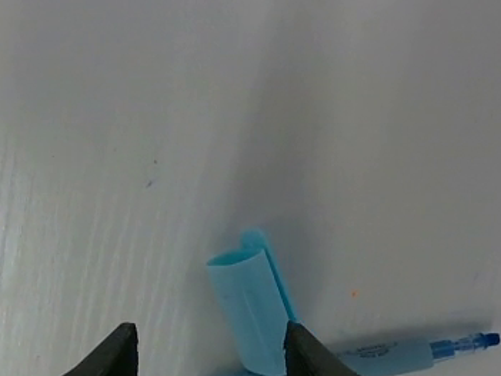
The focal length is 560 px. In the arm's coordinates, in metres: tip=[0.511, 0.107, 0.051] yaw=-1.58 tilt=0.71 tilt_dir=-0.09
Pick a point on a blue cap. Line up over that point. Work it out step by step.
Blue cap: pixel (246, 280)
Spot straight below the gripper: (202, 305)
Gap right in the image: about 0.013 m
Gap up in the image: about 0.011 m
Image right, in the arm's axes = (cos(yaw), sin(yaw)) = (cos(-1.58), sin(-1.58)) = (-0.009, -1.000)
Image up, in the arm's axes = (-sin(yaw), cos(yaw)) = (1.000, -0.009)
Move = gap right * image right + gap up * image up = 0.013 * (-0.009, -1.000) + 0.011 * (1.000, -0.009) = (0.011, -0.013) m
Goal = tip + move = (0.511, 0.107) + (0.011, -0.013) = (0.522, 0.094) m
Length of the move = sqrt(0.011^2 + (-0.013)^2) = 0.017 m
Lined up before the move (within 0.02 m)? 0.017 < 0.02, so yes
